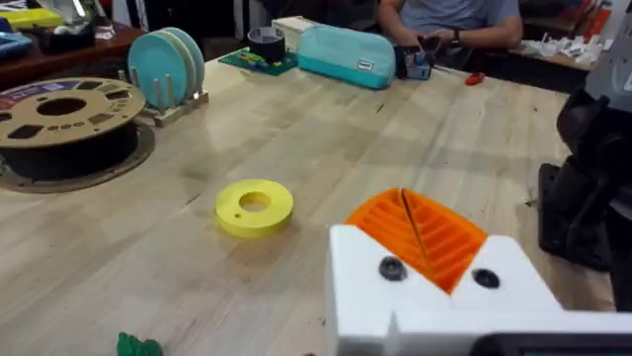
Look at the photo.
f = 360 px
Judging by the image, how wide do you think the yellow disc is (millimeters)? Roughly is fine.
85 mm.
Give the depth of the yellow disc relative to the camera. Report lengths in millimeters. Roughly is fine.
432 mm.
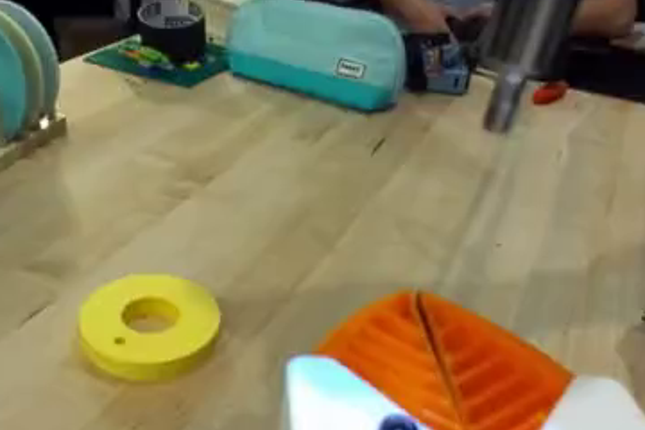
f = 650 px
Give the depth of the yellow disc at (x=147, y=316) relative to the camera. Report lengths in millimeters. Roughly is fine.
432 mm.
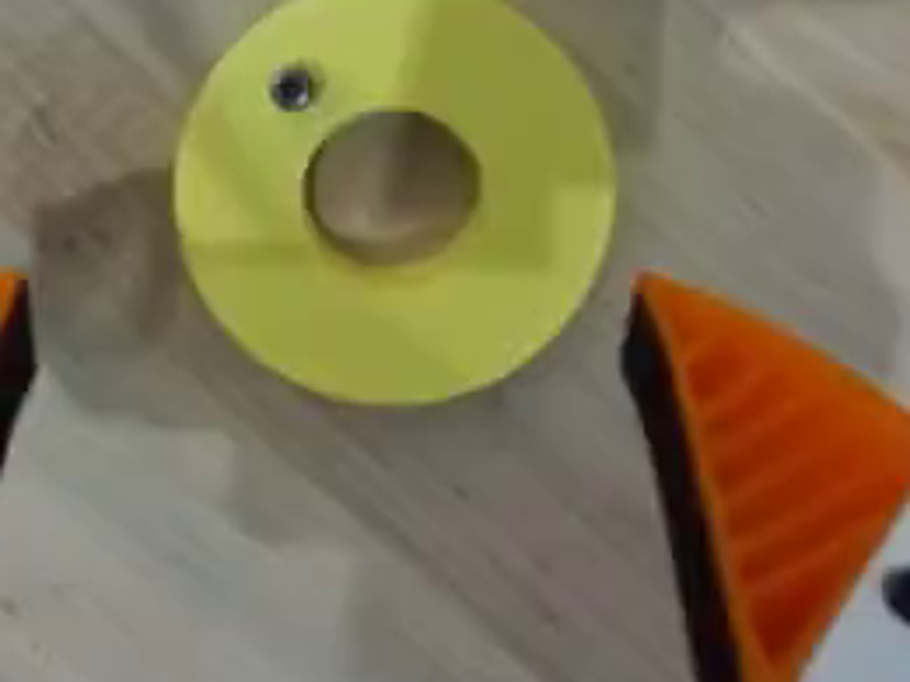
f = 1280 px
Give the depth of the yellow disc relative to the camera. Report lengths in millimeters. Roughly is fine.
267 mm.
